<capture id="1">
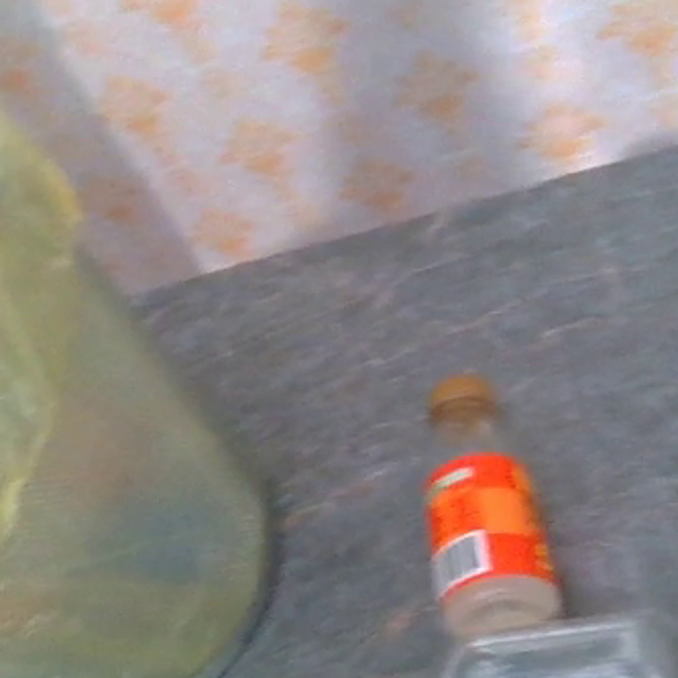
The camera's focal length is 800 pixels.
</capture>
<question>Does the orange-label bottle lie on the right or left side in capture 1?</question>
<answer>right</answer>
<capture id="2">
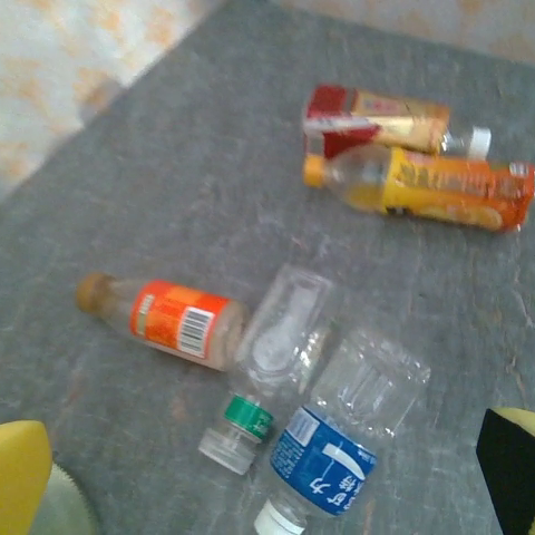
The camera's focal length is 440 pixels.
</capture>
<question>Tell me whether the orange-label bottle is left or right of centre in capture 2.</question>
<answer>left</answer>
